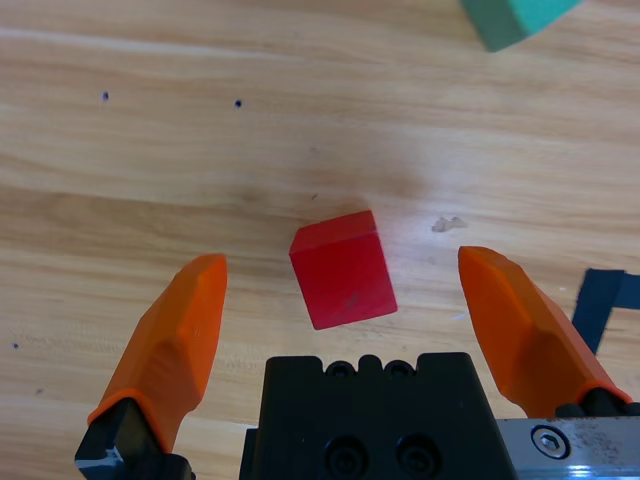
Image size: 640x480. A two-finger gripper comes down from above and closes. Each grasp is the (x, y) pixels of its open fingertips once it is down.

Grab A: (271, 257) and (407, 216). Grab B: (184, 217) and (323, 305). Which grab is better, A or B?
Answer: A

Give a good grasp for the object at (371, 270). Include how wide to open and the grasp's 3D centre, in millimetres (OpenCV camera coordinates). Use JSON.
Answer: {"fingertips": [[286, 274], [403, 244]], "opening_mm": 62, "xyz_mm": [13, 8, 201]}

